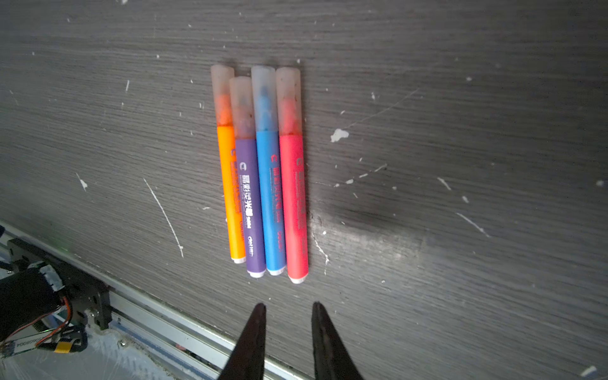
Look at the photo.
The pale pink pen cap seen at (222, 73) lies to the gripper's left.
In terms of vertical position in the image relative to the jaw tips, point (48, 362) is further down.
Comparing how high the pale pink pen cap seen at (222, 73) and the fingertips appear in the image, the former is higher.
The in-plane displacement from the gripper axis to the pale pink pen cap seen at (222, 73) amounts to 4 cm left and 9 cm up.
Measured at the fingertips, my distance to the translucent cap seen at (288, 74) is 12 cm.
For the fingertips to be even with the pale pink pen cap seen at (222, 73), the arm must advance 10 cm.
